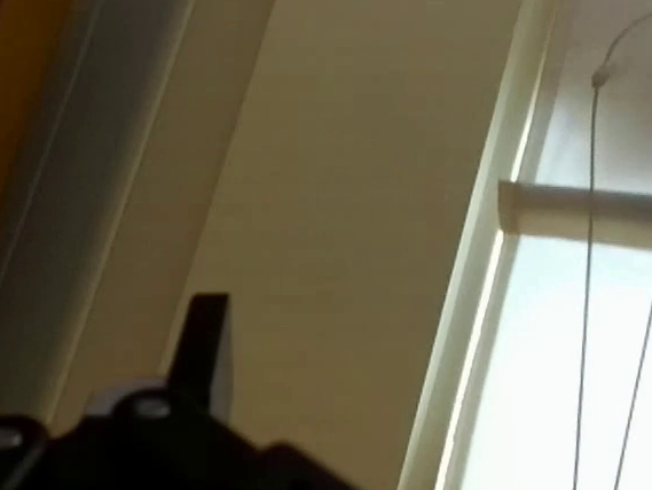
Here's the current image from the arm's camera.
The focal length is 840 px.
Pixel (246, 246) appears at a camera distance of 42.8 centimetres.
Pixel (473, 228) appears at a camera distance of 38.0 centimetres.
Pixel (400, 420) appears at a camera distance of 37.3 centimetres.
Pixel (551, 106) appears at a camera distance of 38.0 centimetres.
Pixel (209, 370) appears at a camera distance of 12.7 centimetres.
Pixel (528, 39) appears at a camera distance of 39.8 centimetres.
